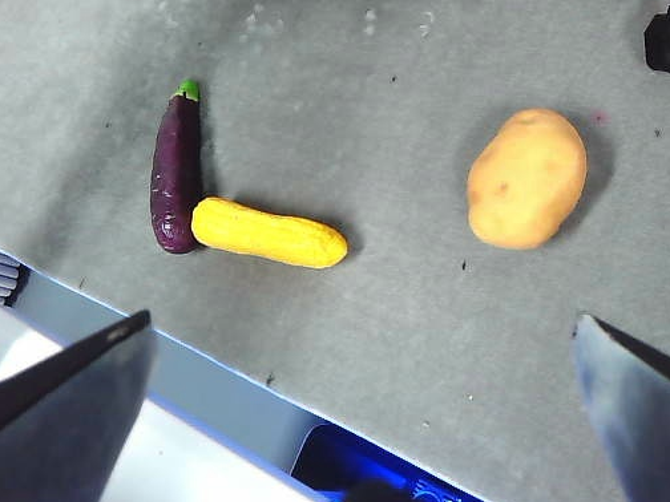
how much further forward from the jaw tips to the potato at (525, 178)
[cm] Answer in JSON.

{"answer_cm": 21.9}

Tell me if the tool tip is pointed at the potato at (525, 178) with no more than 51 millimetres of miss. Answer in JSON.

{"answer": false}

